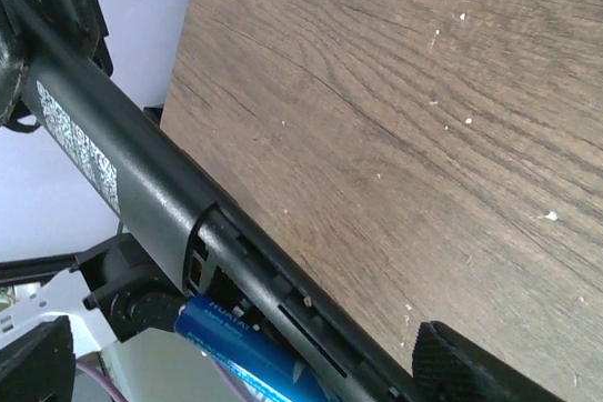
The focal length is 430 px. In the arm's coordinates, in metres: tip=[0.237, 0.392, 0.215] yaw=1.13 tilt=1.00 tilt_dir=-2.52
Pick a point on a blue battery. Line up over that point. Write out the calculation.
Blue battery: pixel (241, 349)
Going straight down, the gripper lands at: (584, 257)
Gap right in the picture ≈ 0.007 m (measured in the arm's xy plane; from this camera angle, the point appears left of the landing spot)
Gap up in the picture ≈ 0.004 m
Picture right, in the arm's axes = (cos(yaw), sin(yaw)) = (cos(1.13), sin(1.13)) = (0.427, 0.904)
Picture up, in the arm's axes = (-sin(yaw), cos(yaw)) = (-0.904, 0.427)
Move = gap right × picture right + gap up × picture up = 0.007 × (0.427, 0.904) + 0.004 × (-0.904, 0.427) = (-0.001, 0.008) m
New position = tip + move = (0.237, 0.392) + (-0.001, 0.008) = (0.236, 0.400) m
Distance to move = √((-0.001)² + 0.008²) = 0.008 m
Lined up before the move (within 0.02 m)? 0.008 < 0.02, so yes
